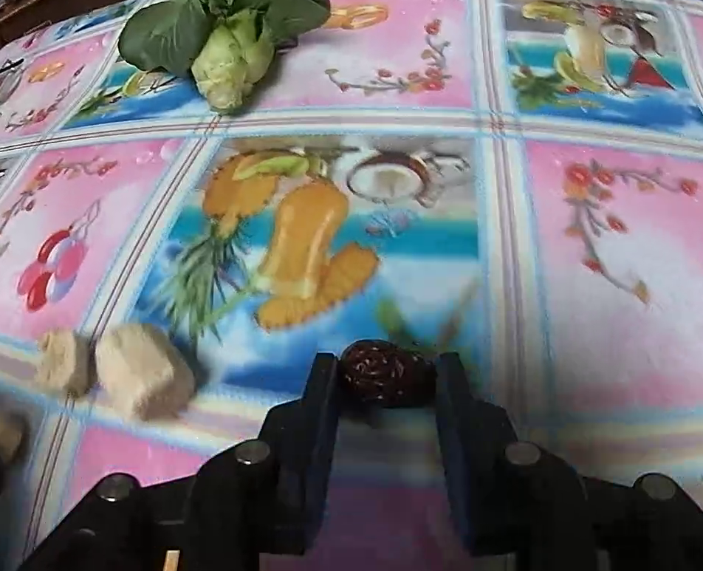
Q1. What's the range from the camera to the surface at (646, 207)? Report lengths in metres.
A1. 0.153 m

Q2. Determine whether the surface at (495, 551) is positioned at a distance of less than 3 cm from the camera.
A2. Nope

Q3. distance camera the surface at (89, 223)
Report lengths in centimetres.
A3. 18.3 cm

